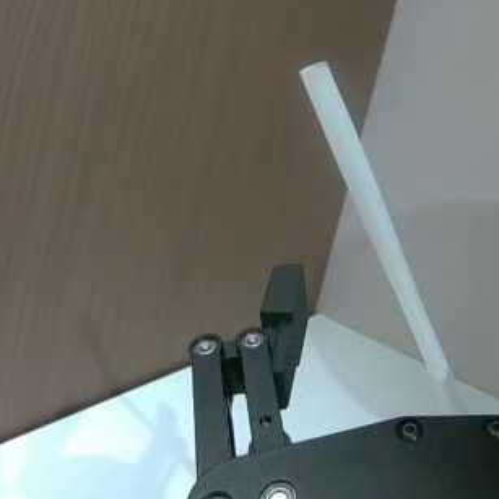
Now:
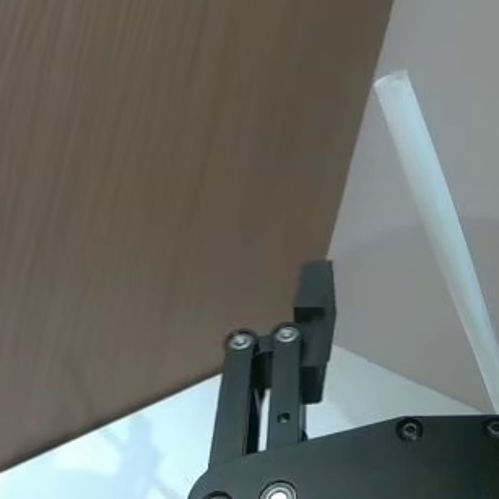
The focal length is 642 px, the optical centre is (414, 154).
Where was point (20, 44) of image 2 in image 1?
[40, 35]
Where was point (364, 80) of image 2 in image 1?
[373, 71]
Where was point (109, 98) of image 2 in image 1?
[124, 86]
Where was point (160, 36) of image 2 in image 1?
[172, 28]
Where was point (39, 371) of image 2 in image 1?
[60, 342]
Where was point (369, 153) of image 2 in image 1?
[377, 142]
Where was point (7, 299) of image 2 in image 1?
[29, 273]
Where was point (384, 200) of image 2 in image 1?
[391, 188]
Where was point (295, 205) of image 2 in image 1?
[304, 191]
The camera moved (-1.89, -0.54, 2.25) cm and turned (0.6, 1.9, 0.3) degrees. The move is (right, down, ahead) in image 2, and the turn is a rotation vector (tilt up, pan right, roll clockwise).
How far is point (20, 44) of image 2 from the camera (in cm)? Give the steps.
In image 1: (40, 35)
Lens distortion: too large to triangulate
Depth by eye ≈ 39.7 cm
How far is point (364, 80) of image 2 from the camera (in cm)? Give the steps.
In image 1: (373, 71)
Lens distortion: small
With the camera's turn undone = (373, 71) rotated by (-0.6, -1.9, -0.3) degrees = (351, 78)
Parallax in x = 351 − 364 = -13 px
Pixels from centre = 351 − 414 = -63 px
Depth = (focal length × move right − pixels from centre × move ahead) ÷ parallax = (642 × (-1.89) − (-63) × 2.25) ÷ (-13) = (-1213.38 − (-141.75)) ÷ (-13) = -1071.63 ÷ (-13) = 82.4 cm
